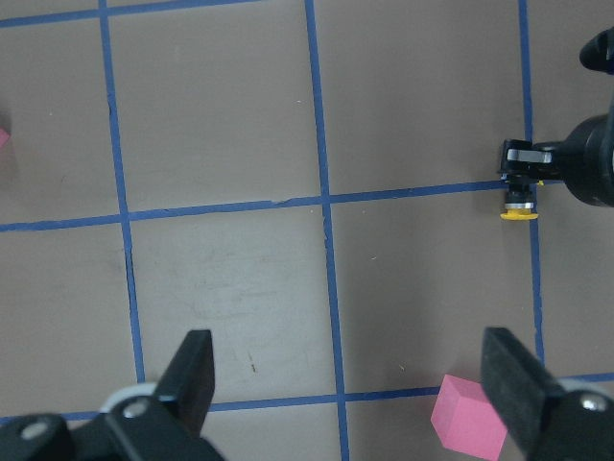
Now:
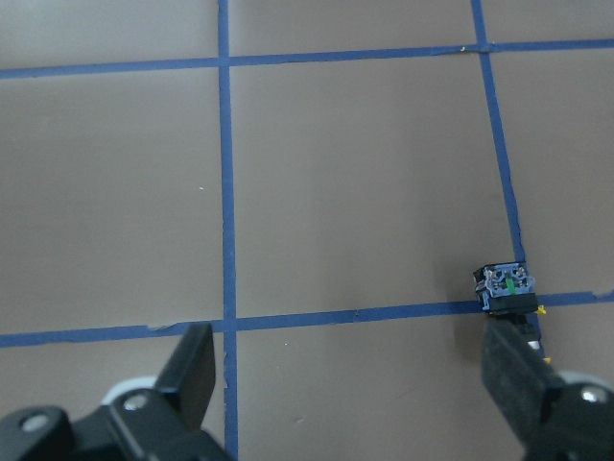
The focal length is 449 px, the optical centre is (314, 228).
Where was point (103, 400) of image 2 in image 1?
[247, 248]
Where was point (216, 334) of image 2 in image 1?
[317, 206]
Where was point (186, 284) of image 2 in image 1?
[294, 172]
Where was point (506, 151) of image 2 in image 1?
[531, 65]
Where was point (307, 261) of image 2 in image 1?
[377, 155]
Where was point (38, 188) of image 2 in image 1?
[182, 104]
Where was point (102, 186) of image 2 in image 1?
[227, 102]
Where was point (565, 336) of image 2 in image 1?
[556, 204]
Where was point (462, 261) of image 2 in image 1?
[489, 152]
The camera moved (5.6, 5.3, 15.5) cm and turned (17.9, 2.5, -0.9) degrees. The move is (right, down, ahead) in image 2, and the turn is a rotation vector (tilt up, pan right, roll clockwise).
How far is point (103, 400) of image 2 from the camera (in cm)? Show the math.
Match in image 1: (247, 248)
Lens distortion: small
Without the rotation = (247, 248) rotated by (-17.9, -2.5, 0.9) degrees = (220, 395)
Parallax in x = 220 - 103 = 117 px
Pixels from centre = 220 - 314 = -94 px
Depth = (focal length * move right - pixels from centre * move ahead) / parallax = (449 * 5.6 - (-94) * 15.5) / 117 = (2514.4 - (-1457)) / 117 = 3971.4 / 117 = 33.9 cm
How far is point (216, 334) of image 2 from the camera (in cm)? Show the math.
Match in image 1: (317, 206)
Lens distortion: small
Without the rotation = (317, 206) rotated by (-17.9, -2.5, 0.9) degrees = (296, 349)
Parallax in x = 296 - 216 = 80 px
Pixels from centre = 296 - 314 = -18 px
Depth = (focal length * move right - pixels from centre * move ahead) / parallax = (449 * 5.6 - (-18) * 15.5) / 80 = (2514.4 - (-279)) / 80 = 2793.4 / 80 = 34.9 cm
